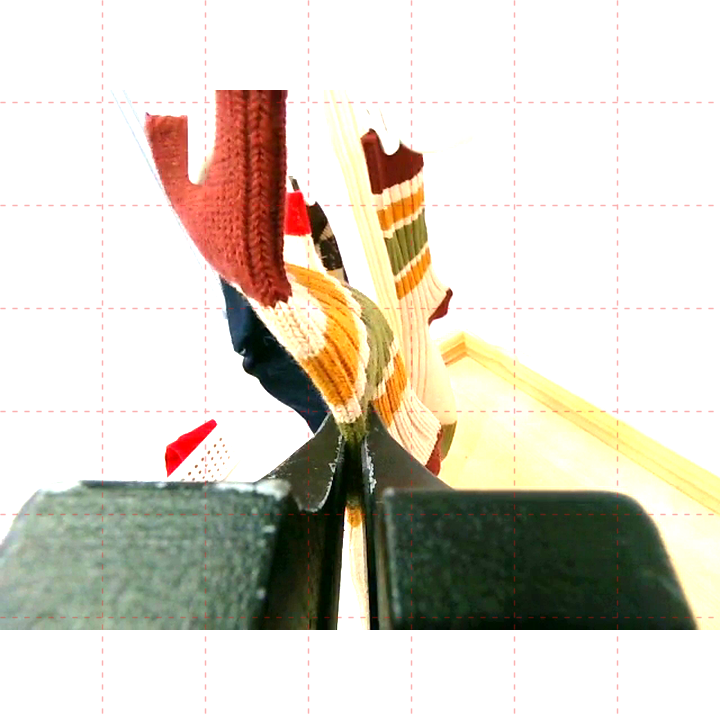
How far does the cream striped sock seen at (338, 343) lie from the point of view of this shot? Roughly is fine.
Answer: about 4 inches
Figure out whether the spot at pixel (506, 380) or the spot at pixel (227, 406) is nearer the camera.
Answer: the spot at pixel (506, 380)
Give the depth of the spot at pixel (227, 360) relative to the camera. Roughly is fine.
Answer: about 28 inches
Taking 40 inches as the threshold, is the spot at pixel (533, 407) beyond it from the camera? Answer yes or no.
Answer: no
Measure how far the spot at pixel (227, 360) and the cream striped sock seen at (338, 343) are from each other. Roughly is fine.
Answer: about 25 inches
